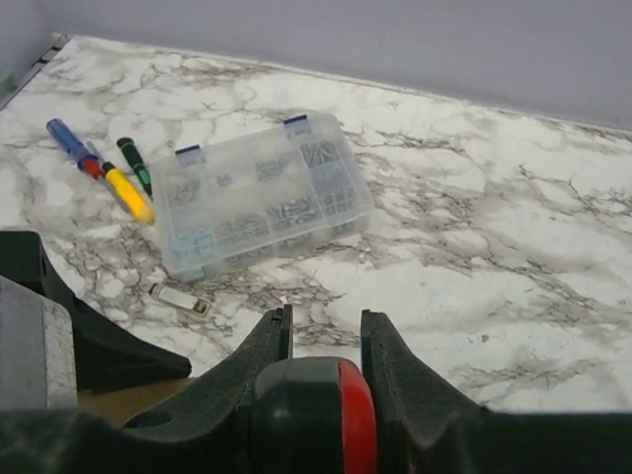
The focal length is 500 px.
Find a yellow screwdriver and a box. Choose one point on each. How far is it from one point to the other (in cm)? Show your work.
Yellow screwdriver: at (140, 208), depth ≈ 51.8 cm
Box: at (279, 192), depth ≈ 48.7 cm
Difference in the image plane ≈ 15.0 cm
Depth difference = 51.8 - 48.7 = 3.1 cm
Straight-line distance = sqrt(difference in the image plane^2 + depth difference^2) = sqrt(15.0^2 + 3.1^2) = 15.3 cm
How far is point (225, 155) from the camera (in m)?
0.52
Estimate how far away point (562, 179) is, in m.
0.53
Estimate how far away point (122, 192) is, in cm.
52.8
